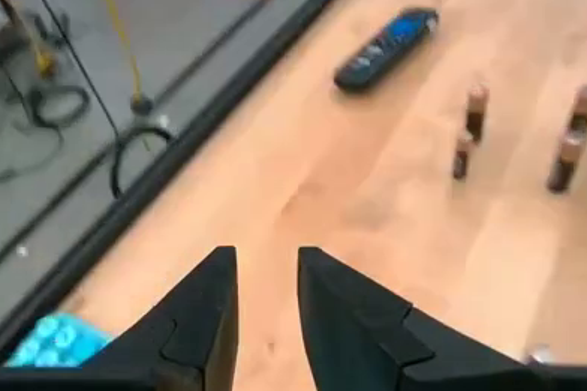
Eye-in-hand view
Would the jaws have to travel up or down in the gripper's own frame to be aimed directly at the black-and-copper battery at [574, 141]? down
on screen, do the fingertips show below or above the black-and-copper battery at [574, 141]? below
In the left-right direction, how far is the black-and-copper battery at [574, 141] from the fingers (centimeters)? 21.3 cm right
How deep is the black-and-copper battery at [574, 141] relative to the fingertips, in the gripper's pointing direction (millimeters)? 208 mm
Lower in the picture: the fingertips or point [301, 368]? point [301, 368]
